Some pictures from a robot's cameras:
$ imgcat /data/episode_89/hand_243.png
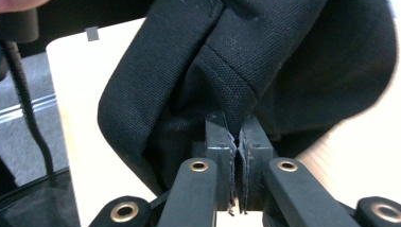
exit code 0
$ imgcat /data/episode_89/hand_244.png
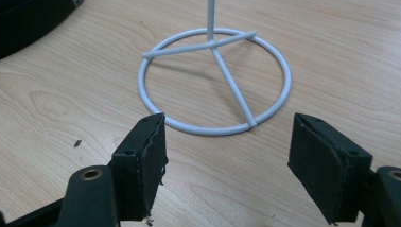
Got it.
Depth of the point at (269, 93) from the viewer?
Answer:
194 mm
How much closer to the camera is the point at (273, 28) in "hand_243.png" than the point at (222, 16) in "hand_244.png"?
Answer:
175 mm
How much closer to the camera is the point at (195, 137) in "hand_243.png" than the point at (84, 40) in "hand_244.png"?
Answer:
140 mm
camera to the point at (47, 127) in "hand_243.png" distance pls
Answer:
1117 mm
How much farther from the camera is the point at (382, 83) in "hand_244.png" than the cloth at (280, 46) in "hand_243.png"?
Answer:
97 mm
